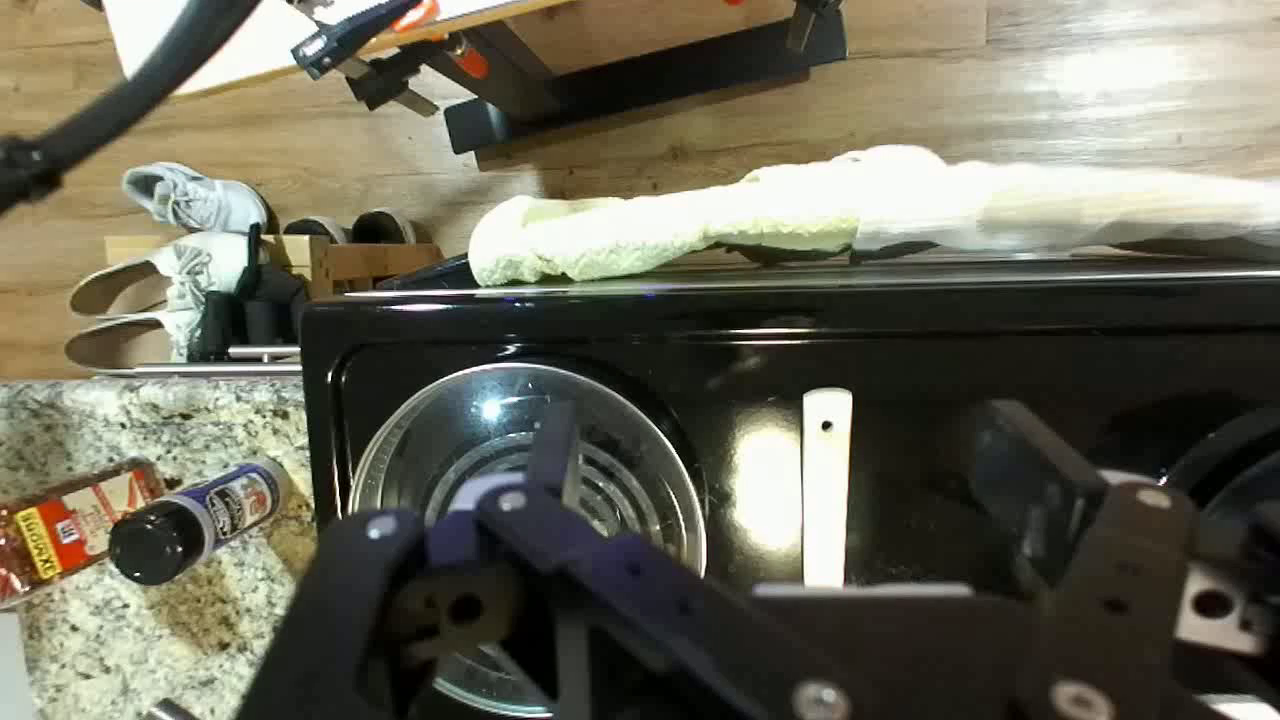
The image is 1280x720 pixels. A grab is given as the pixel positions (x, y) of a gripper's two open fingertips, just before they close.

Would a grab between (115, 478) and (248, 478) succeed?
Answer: No

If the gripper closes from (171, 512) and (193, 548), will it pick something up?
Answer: No

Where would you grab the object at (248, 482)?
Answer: [[153, 483], [210, 577]]

